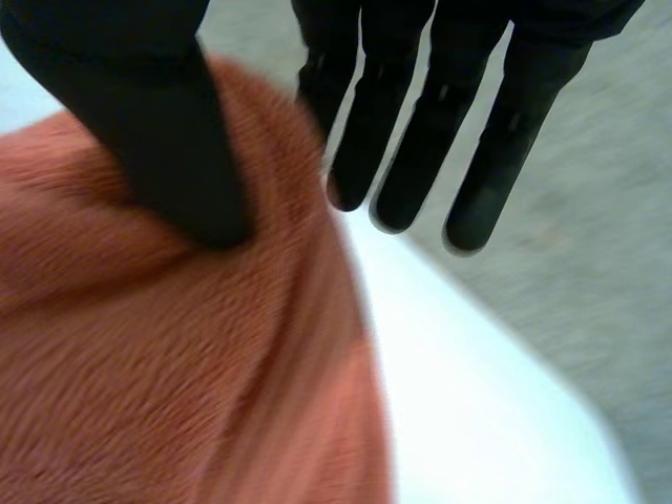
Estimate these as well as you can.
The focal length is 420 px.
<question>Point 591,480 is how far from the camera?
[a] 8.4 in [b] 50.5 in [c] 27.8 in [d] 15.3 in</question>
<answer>d</answer>
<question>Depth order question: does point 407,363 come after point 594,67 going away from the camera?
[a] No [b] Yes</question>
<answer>a</answer>
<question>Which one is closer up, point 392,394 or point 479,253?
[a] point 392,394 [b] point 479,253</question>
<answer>a</answer>
